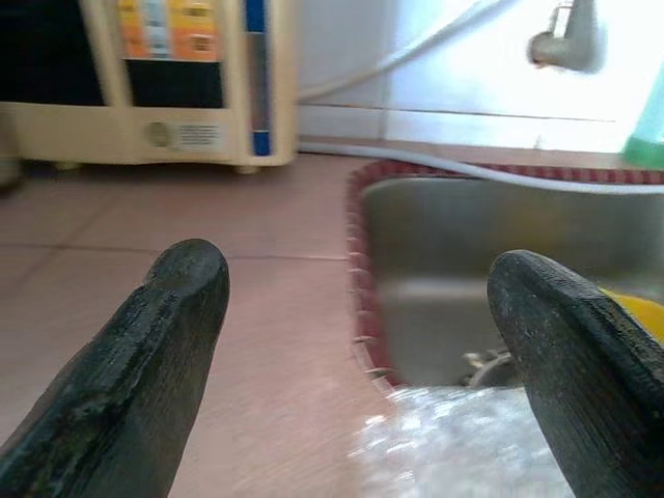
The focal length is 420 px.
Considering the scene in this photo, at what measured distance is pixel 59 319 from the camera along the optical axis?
205 millimetres

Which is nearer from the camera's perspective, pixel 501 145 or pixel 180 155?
pixel 180 155

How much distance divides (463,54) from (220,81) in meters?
0.286

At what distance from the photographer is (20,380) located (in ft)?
0.563

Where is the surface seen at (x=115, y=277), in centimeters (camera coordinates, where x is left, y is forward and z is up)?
(12.5, 23.8, -1.7)

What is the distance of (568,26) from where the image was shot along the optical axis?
429mm

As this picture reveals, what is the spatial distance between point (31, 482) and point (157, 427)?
0.018m

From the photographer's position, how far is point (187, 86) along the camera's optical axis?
0.998ft

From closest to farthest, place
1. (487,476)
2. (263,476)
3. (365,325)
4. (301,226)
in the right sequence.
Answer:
(487,476) → (263,476) → (365,325) → (301,226)

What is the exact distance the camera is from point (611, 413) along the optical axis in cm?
6.2

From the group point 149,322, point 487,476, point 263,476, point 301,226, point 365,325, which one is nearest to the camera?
point 149,322

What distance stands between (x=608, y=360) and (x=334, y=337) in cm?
15.3

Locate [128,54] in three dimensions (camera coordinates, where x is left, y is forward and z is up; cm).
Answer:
(14.5, 29.1, 13.7)

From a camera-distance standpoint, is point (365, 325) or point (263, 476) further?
point (365, 325)

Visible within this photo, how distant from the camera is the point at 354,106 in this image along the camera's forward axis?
0.477 metres

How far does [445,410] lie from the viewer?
115 mm

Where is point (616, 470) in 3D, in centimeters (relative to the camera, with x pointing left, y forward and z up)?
(-4.2, 6.2, -3.3)

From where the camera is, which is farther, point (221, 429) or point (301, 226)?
point (301, 226)

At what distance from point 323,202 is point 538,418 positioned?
274mm

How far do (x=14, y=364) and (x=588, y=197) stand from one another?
19.27 inches

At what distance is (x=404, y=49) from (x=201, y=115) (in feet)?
0.807

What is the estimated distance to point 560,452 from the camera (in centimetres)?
7.5

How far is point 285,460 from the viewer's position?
0.149 metres
